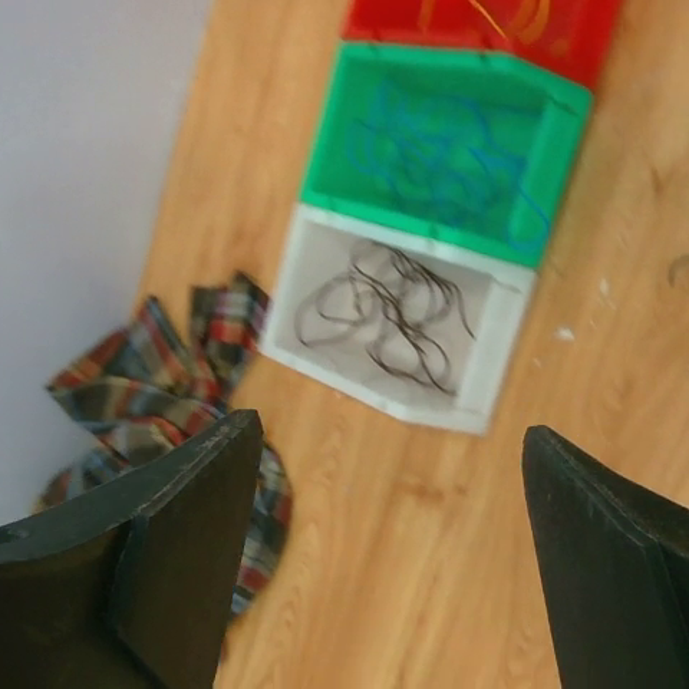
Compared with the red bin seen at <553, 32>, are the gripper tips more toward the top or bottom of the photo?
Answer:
bottom
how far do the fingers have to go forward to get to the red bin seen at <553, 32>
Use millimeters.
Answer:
345
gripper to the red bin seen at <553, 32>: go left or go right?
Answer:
right
